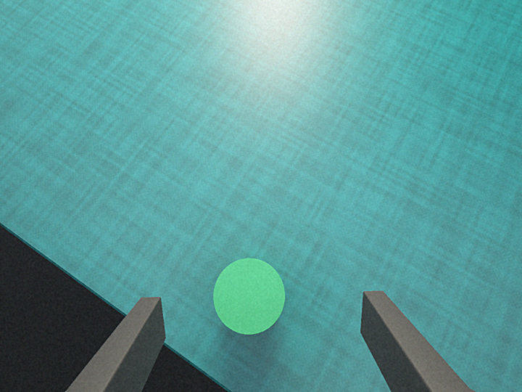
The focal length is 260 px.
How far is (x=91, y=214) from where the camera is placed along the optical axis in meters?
0.177

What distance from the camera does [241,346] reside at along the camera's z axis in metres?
0.155

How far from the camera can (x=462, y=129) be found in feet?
0.621

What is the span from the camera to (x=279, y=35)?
21.4 centimetres

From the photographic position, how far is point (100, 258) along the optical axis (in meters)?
0.169

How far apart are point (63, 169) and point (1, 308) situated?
541 millimetres

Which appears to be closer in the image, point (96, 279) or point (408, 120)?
point (96, 279)

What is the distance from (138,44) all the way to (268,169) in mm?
151

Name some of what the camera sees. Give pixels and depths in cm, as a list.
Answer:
- cylinder (249, 296): 12.9 cm

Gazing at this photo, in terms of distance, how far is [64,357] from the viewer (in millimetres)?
490

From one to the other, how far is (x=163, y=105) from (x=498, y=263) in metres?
0.250

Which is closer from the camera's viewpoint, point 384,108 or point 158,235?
point 158,235

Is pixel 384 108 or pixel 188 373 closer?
pixel 384 108

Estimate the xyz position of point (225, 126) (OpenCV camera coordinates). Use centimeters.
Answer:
(-2.6, -5.1, 19.3)

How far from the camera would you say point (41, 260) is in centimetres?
79.4

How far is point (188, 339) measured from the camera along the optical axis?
0.156m

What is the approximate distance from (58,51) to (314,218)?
24.2 cm

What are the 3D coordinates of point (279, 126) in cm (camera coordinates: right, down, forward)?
(1.3, -5.1, 19.2)
